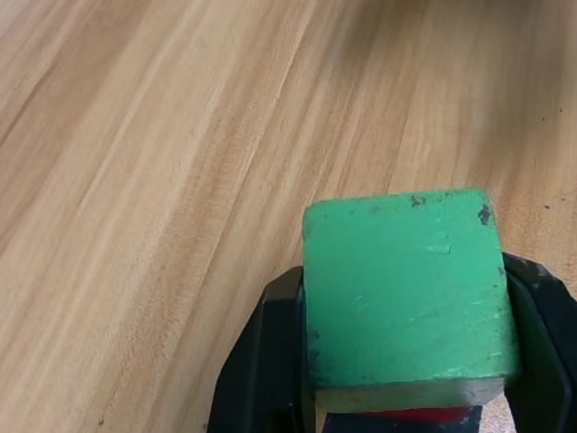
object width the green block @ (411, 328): 0.04m
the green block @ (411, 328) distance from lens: 0.10m
